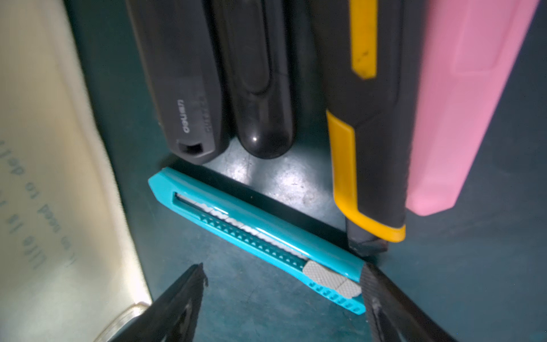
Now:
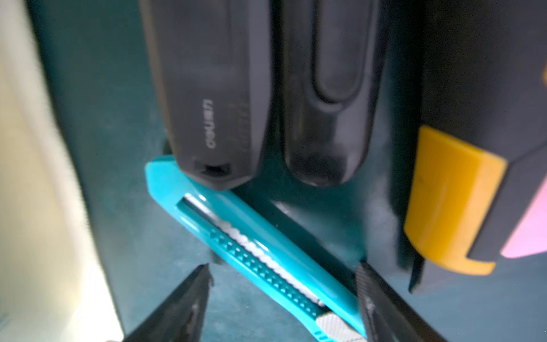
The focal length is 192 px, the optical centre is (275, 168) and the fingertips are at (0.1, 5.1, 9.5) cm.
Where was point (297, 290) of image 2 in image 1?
[282, 249]
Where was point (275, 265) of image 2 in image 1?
[256, 232]
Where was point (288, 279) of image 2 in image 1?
[271, 241]
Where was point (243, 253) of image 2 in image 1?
[229, 227]
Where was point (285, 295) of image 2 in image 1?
[271, 255]
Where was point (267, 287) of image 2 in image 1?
[254, 250]
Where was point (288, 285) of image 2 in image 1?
[273, 246]
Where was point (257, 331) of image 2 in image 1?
[253, 295]
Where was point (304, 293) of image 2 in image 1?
[289, 251]
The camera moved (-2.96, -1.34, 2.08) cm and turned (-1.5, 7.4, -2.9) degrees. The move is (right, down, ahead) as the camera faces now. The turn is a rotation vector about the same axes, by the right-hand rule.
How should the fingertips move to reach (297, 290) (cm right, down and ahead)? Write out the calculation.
In image 1: (282, 249)
Lens distortion: small
Corrected for the turn = (282, 249) rotated by (1.5, -7.4, 2.9) degrees = (253, 243)
Disparity in y = 243 - 290 = -47 px
Pixels from centre = 243 - 168 = 75 px
Depth = (focal length * move down - pixels from centre * move ahead) / disparity = (192 * (-1.34) - 75 * 2.08) / (-47) = (-257.28 - 156) / (-47) = -413.28 / (-47) = 8.8 cm
Right of the camera ≈ 1.0 cm
Down from the camera ≈ 5.2 cm
Offset = (right, down, depth) - fingertips = (1.0, 5.2, 8.8) - (0.1, 5.1, 9.5) = (0.9, 0.1, -0.7) cm
Between the fingers? yes
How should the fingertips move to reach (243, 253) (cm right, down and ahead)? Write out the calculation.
In image 1: (229, 227)
Lens distortion: small
Corrected for the turn = (229, 227) rotated by (1.5, -7.4, 2.9) degrees = (199, 221)
Disparity in x = 199 - 243 = -44 px
Pixels from centre = 199 - 275 = -76 px
Depth = (focal length * move right - pixels from centre * move ahead) / disparity = (192 * (-2.96) - (-76) * 2.08) / (-44) = (-568.32 - (-158.08)) / (-44) = -410.24 / (-44) = 9.3 cm
Right of the camera ≈ -1.6 cm
Down from the camera ≈ 3.8 cm
Offset = (right, down, depth) - fingertips = (-1.6, 3.8, 9.3) - (0.1, 5.1, 9.5) = (-1.7, -1.3, -0.2) cm
Between the fingers? maybe
